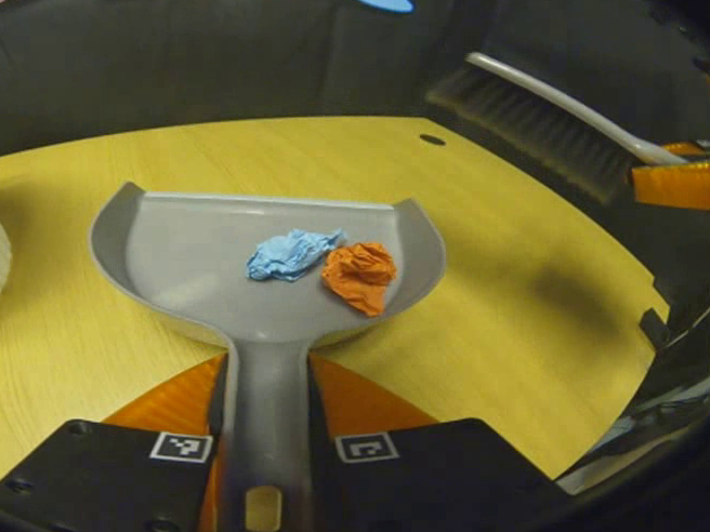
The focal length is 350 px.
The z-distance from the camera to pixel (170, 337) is 18.9 centimeters.
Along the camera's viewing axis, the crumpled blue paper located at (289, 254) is 21.6 centimeters out.
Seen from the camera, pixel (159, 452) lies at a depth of 5.8 centimeters.
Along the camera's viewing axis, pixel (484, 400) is 22.5 centimeters out.
